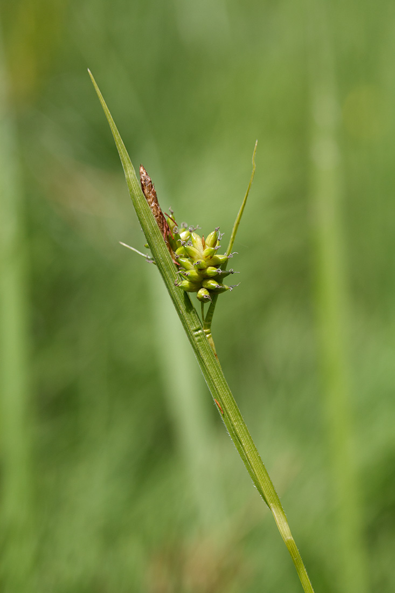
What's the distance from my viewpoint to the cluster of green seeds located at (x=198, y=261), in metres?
0.072 metres.
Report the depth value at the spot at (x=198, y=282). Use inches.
2.9 inches.
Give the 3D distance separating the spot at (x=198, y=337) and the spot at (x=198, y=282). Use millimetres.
8 millimetres.
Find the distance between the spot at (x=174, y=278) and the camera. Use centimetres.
7.0 centimetres.
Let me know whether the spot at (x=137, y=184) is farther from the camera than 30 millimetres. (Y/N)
Y.
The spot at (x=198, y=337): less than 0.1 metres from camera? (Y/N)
Y.
